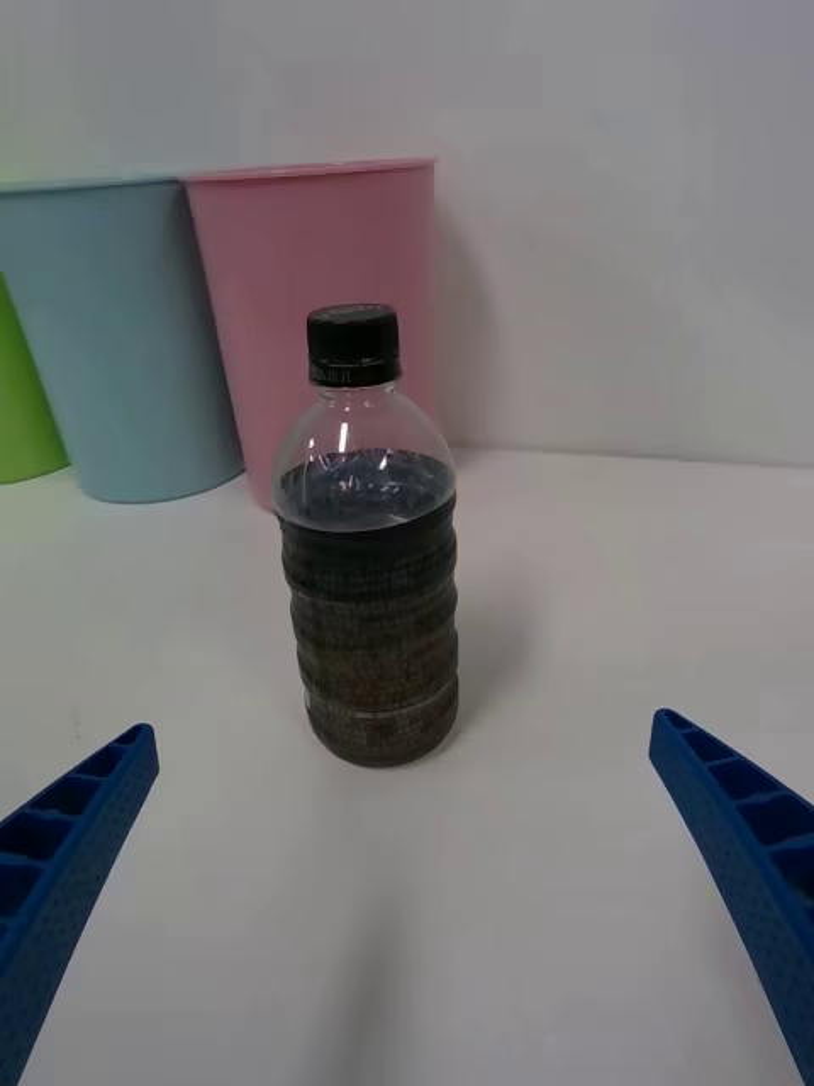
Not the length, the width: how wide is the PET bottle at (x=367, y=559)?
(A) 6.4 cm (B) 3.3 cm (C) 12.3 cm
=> (A)
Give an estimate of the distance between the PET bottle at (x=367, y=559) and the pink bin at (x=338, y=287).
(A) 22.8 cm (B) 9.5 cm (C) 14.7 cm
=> (A)
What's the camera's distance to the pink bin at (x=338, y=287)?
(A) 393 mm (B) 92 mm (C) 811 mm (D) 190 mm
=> (A)
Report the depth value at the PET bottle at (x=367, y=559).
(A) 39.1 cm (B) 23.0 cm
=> (B)
